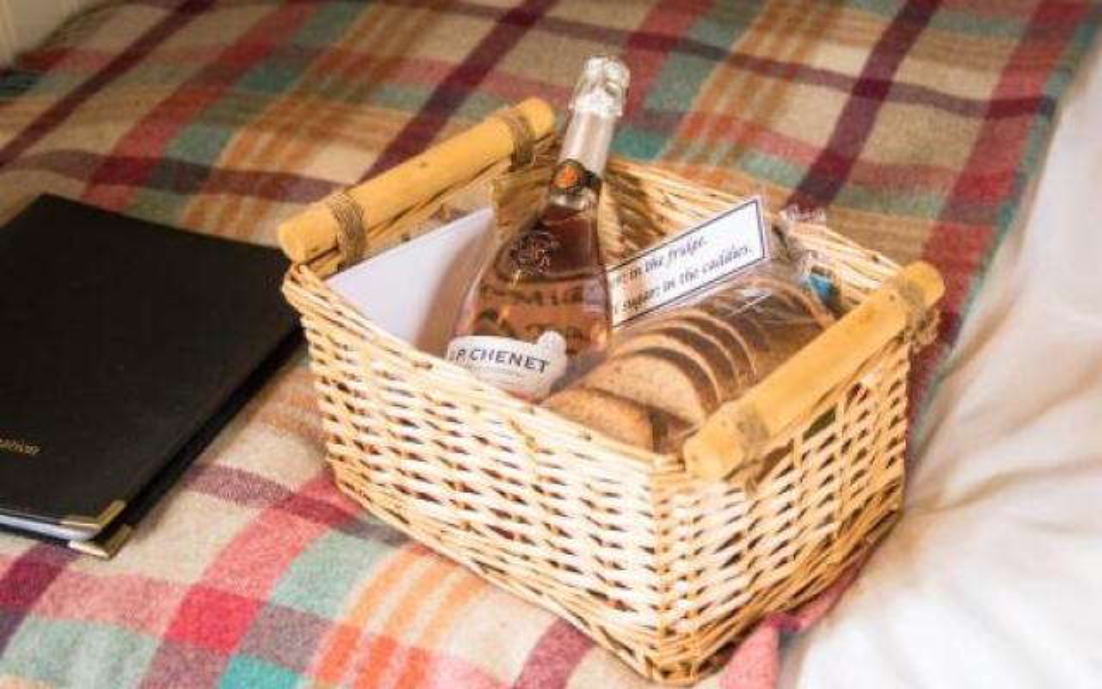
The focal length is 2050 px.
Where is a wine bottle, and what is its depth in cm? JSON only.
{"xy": [551, 262], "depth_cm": 134.1}
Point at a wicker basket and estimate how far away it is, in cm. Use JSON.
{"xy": [605, 488], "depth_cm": 113.4}
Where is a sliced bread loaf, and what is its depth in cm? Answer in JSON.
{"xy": [658, 383], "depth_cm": 120.1}
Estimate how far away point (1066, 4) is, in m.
1.849
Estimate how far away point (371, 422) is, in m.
1.279
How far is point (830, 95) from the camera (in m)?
1.739
